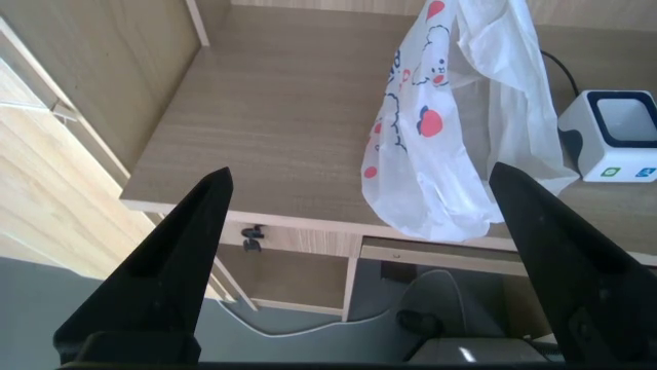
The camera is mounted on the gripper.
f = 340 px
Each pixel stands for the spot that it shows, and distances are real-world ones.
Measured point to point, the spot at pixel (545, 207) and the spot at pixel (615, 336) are 4 cm apart.
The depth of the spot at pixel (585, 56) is 62 cm.
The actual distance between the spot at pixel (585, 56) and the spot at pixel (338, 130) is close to 50 cm.
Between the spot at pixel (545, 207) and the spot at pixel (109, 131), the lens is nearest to the spot at pixel (545, 207).
